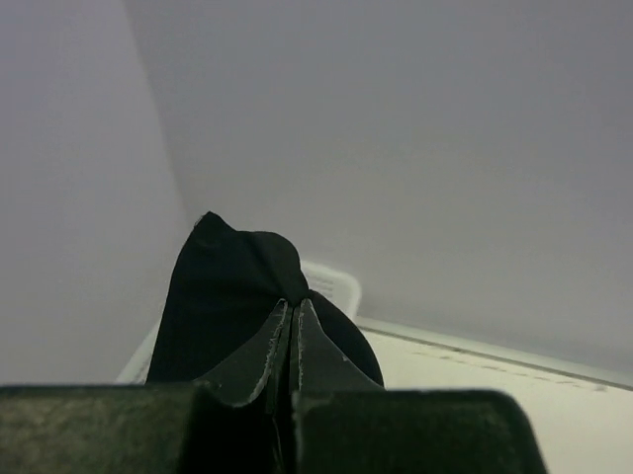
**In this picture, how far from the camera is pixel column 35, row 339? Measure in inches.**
15.9 in

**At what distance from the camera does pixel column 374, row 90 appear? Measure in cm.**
41.5 cm

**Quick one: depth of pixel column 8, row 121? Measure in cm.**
33.4 cm

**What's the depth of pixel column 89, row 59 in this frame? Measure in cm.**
39.9 cm

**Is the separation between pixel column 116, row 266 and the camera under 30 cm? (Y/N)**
N

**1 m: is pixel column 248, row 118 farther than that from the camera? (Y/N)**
N

